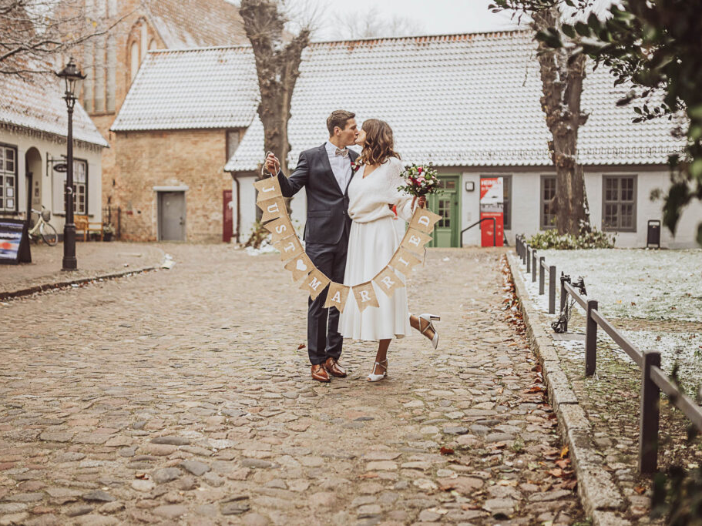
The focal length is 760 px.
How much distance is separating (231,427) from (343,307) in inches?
60.9

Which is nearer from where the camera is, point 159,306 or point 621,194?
point 159,306

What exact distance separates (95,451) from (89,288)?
957 cm

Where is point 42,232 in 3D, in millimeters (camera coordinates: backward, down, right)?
(-25917, -1026, -10520)

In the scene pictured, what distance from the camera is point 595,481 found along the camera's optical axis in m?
3.51

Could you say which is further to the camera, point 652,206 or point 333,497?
point 652,206

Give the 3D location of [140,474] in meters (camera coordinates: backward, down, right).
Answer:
(-3.94, 1.09, -1.09)

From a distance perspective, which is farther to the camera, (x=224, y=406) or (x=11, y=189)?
(x=11, y=189)

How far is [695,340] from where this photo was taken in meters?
7.03

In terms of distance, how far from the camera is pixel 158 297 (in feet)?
39.2

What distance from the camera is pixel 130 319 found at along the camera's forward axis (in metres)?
9.54

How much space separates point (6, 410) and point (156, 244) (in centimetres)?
2595

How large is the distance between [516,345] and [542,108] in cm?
1538

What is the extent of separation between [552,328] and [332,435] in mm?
3670

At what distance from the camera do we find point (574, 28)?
8.56 feet

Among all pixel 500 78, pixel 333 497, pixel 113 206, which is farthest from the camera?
pixel 113 206

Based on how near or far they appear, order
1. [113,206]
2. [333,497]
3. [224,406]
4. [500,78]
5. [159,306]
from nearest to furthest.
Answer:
[333,497], [224,406], [159,306], [500,78], [113,206]

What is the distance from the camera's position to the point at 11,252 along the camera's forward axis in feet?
53.8

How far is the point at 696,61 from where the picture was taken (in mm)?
1747

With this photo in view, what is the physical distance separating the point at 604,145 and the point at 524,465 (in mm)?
24569

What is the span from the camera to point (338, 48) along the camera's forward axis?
32.7 m

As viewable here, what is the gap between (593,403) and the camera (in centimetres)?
488

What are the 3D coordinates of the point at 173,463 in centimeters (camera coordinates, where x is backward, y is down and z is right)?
(-412, 108, -96)
